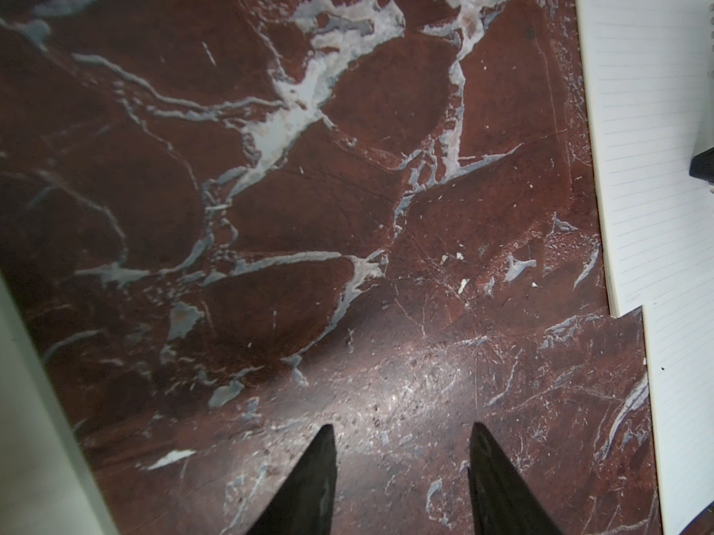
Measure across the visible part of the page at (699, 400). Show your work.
Physical size: about 19.3 cm
Opposite edges: (691, 287), (708, 504)
Apparent size = sqrt((708 - 691)^2 + (504 - 287)^2) = 218 px
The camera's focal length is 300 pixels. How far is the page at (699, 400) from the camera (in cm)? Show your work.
Distance = focal length * physical size / apparent size = 300 * 19.3 / 218 = 26.6 cm
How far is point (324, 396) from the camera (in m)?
0.135
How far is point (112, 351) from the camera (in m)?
0.106
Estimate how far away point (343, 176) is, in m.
0.135
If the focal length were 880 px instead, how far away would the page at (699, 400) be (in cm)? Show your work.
Distance = focal length * physical size / apparent size = 880 * 19.3 / 218 = 77.9 cm
